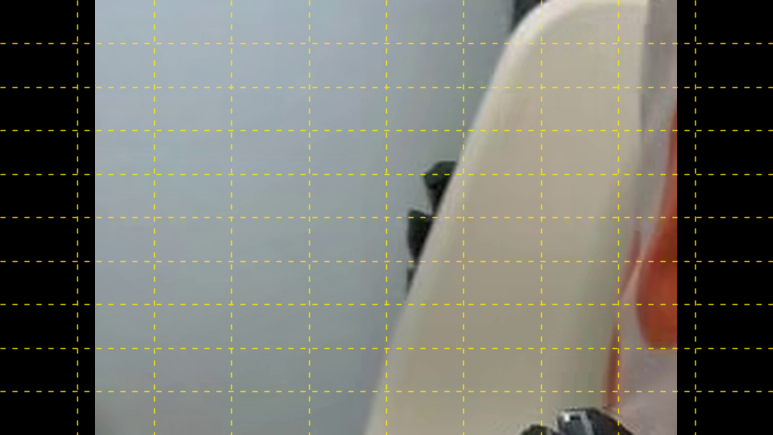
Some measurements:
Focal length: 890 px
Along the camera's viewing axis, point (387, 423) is 474 millimetres out.
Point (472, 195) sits 457 millimetres from the camera.
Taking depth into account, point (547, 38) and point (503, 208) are 86 millimetres apart.
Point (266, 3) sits 588 millimetres from the camera.
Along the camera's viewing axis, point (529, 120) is 451 millimetres out.
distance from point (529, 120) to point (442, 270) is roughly 88 millimetres
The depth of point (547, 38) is 447 millimetres.
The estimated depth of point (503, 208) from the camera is 457 millimetres.
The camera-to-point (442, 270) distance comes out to 462 millimetres.
